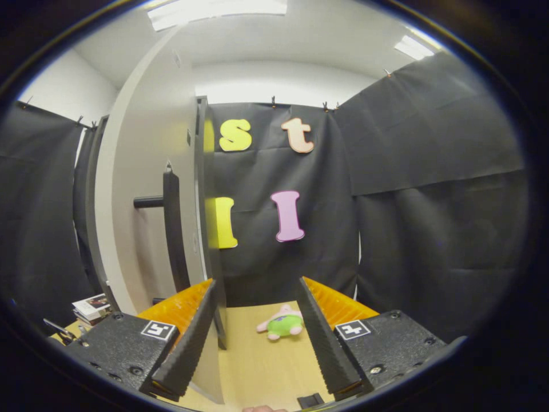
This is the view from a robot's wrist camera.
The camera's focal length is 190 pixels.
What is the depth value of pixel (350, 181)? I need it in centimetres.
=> 101.5
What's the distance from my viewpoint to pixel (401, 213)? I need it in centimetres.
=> 70.7
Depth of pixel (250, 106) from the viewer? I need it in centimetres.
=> 102.1
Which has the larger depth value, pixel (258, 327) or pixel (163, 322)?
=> pixel (258, 327)
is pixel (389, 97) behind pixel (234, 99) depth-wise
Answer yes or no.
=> No
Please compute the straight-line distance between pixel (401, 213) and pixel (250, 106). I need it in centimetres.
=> 110.1
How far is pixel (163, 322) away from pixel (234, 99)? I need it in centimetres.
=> 130.9
